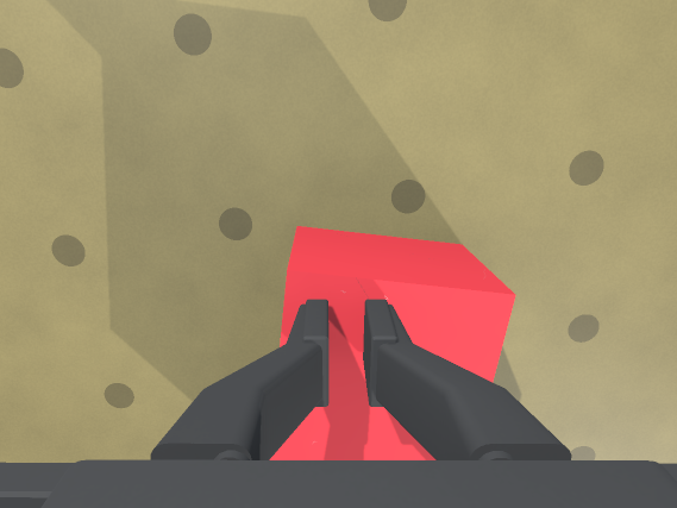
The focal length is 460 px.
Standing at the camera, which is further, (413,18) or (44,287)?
(44,287)

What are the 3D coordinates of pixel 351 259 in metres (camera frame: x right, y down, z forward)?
(0.003, 0.002, 0.126)

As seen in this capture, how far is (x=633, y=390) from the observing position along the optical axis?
0.588ft

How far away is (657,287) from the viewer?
167mm

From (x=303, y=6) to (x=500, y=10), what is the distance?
0.191 feet

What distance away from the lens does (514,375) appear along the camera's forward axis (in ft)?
0.576

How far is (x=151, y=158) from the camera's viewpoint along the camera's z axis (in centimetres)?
14.8

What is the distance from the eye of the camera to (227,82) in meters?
0.142

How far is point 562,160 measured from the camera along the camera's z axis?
152 millimetres

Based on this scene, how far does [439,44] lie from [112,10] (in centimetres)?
9.8

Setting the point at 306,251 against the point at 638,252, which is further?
the point at 638,252

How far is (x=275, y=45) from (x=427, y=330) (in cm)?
9.5

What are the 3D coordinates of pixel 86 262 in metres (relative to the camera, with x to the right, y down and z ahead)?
(-0.088, 0.003, 0.157)

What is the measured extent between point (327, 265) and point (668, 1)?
128 mm

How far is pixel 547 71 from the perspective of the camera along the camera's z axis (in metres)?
0.144

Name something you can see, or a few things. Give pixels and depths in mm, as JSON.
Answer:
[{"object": "block", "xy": [430, 308], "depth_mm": 115}]

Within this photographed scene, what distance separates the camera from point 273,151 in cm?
14.8
